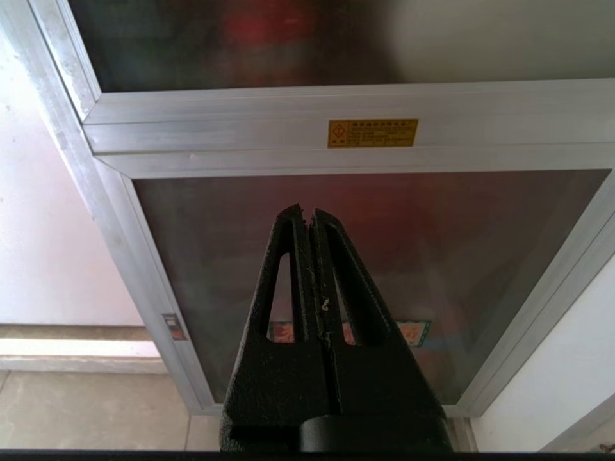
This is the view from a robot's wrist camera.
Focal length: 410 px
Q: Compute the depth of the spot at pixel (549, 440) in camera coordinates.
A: Roughly 0.776 m.
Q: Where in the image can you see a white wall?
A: (598, 333)
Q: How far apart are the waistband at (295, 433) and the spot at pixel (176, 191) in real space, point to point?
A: Waistband not visible.
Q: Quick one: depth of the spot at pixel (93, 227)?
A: Roughly 0.839 m.
